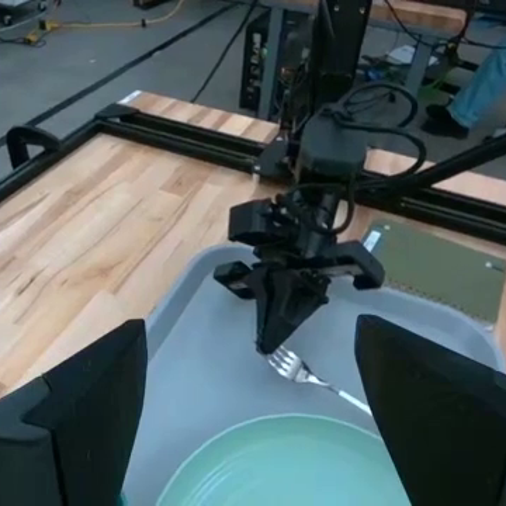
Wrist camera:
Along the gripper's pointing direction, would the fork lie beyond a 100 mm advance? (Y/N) Y
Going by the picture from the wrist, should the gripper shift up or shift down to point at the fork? down
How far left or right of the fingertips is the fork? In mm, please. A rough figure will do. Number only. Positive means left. -65
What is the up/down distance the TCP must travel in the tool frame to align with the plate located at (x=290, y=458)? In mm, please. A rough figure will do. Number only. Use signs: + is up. -246
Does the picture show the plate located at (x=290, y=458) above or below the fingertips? below
